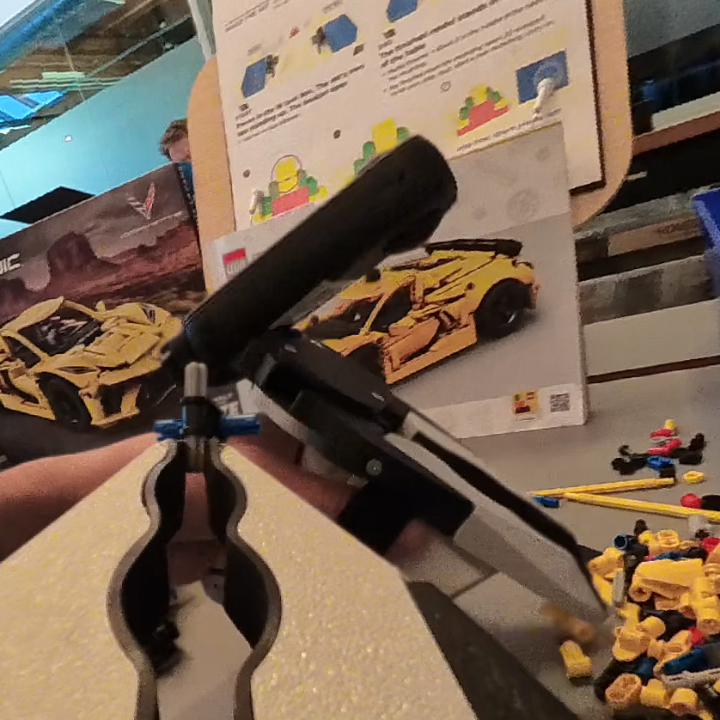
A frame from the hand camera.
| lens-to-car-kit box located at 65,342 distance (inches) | 29.0 |
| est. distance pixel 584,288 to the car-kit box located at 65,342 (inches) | 115.1 |
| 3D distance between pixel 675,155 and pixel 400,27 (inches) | 52.9 |
